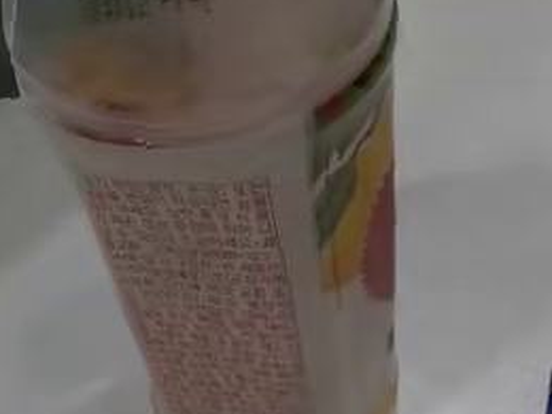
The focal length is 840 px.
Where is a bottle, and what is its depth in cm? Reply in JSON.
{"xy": [211, 32], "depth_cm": 11.9}
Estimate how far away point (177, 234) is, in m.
0.14
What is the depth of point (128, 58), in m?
0.12
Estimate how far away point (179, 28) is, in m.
0.12
